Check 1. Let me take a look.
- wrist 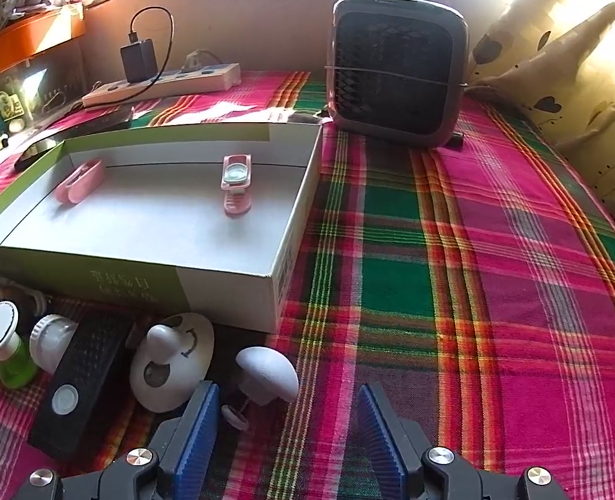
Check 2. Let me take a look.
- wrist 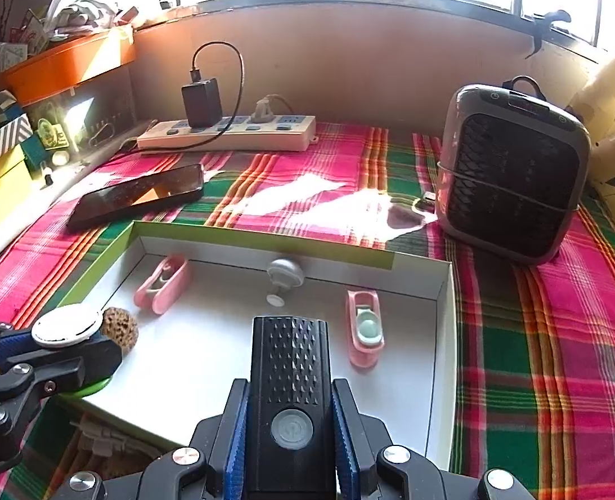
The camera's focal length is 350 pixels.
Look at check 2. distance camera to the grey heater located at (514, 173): 21.5 cm
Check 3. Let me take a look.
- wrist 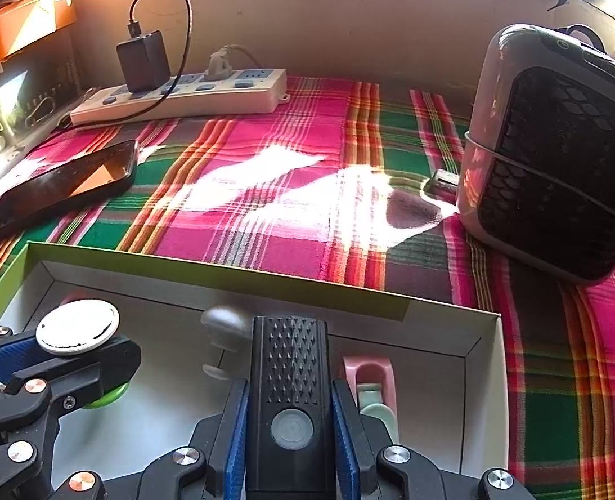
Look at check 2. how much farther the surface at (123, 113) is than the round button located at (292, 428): 46.9 cm
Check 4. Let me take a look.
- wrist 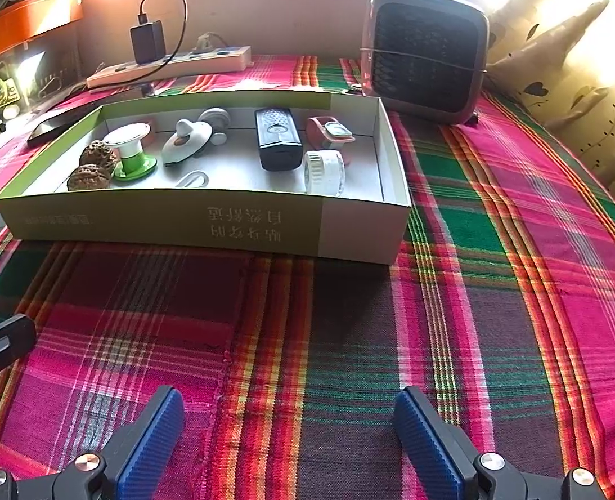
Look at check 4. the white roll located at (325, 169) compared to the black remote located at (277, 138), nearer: the white roll
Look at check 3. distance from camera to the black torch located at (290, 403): 9.8 cm
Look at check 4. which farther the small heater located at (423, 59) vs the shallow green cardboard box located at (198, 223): the small heater
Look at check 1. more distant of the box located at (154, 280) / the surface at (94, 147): the surface at (94, 147)
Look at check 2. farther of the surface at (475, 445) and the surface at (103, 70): the surface at (103, 70)
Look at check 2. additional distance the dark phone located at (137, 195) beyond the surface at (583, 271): 8.4 cm
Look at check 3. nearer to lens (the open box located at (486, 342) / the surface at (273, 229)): the open box located at (486, 342)
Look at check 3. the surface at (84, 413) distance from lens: 11.9 cm
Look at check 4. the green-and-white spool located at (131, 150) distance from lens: 20.4 cm
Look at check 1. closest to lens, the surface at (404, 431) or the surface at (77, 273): the surface at (404, 431)
